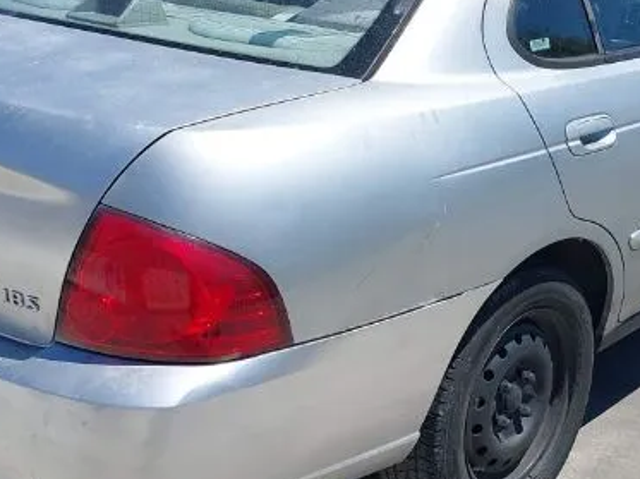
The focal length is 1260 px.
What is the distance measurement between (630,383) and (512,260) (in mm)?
1492

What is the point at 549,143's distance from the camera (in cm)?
295

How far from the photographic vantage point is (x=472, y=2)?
2931mm

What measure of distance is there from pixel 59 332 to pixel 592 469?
178 cm

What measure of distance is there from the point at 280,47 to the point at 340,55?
0.15 m

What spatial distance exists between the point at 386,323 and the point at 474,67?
66cm

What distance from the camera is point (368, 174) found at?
2.53m

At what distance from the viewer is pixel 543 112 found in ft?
9.68

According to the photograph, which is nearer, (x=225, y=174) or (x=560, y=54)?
(x=225, y=174)

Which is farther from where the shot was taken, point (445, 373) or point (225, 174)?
point (445, 373)

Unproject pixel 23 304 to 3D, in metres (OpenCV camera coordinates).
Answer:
(-0.58, 0.13, 2.51)

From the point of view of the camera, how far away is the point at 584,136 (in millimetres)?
3053

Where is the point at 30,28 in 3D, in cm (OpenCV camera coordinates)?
(-71, -52, 315)

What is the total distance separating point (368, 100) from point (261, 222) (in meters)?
0.43

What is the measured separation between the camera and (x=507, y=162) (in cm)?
282

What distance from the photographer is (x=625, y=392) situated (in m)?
4.10

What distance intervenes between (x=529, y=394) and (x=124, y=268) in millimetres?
1302

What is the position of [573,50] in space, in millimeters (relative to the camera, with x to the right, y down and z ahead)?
(650, -484, 3174)

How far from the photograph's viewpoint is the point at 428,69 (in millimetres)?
2786

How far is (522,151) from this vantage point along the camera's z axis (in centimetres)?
286
